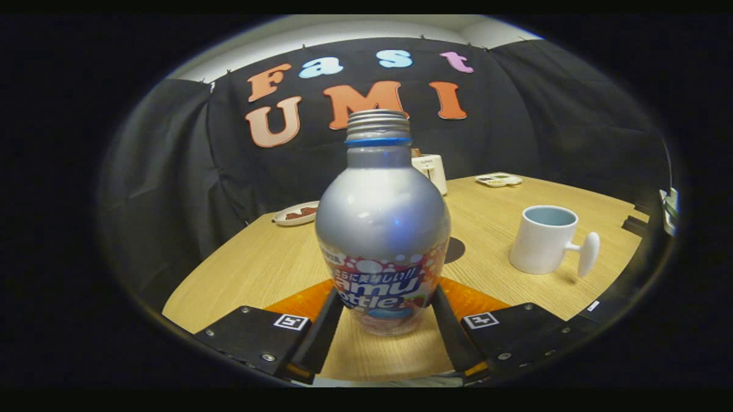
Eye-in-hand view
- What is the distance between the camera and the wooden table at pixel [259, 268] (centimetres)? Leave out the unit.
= 32.8
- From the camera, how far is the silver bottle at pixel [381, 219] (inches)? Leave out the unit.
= 3.1
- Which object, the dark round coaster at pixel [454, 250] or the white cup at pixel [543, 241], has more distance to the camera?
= dark round coaster
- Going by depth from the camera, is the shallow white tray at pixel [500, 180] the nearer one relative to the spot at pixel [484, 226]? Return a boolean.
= False
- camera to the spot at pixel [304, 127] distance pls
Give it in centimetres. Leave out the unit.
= 69.6
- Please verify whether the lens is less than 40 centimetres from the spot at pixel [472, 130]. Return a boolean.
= False
